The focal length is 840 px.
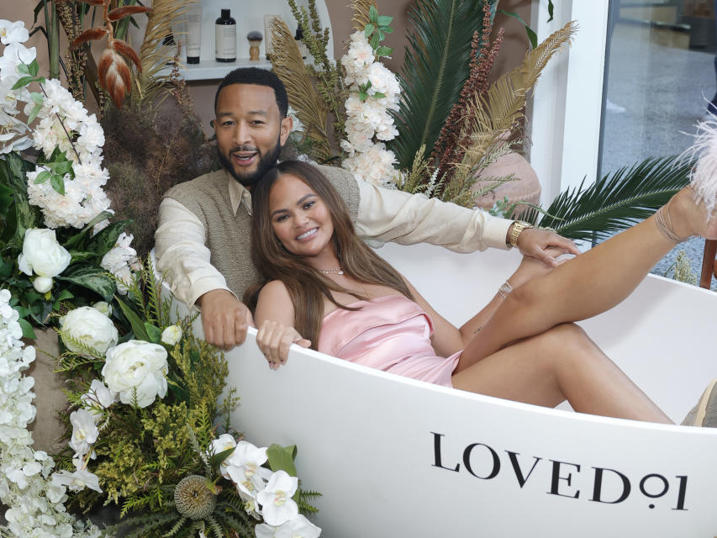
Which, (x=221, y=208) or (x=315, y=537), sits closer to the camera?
(x=315, y=537)

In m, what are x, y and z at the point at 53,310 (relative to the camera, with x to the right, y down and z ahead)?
(-0.81, 0.11, 2.20)

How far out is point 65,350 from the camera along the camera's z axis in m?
2.21

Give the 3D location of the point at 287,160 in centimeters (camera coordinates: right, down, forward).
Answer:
(-20, -30, 232)

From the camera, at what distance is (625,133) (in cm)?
360

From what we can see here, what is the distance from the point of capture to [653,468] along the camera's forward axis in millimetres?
1594

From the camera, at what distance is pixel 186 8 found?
10.6ft

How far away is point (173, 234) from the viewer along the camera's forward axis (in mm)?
2282

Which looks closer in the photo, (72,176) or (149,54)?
(72,176)

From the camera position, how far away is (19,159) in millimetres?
2222

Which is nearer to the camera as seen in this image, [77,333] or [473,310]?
[77,333]

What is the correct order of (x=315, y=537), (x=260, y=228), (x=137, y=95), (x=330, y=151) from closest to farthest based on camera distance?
1. (x=315, y=537)
2. (x=260, y=228)
3. (x=137, y=95)
4. (x=330, y=151)

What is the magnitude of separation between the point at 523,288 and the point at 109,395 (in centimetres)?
104

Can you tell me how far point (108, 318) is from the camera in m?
2.17

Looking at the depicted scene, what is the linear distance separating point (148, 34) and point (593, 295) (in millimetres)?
1722

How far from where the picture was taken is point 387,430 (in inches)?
70.3

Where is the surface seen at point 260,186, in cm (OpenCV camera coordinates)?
(-27, -23, 231)

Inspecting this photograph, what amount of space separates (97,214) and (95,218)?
0.02 meters

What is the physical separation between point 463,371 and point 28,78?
4.33 feet

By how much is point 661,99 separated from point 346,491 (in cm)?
230

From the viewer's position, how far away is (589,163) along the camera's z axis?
3.65 meters

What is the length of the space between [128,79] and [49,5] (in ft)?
2.20

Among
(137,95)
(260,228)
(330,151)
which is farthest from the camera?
(330,151)
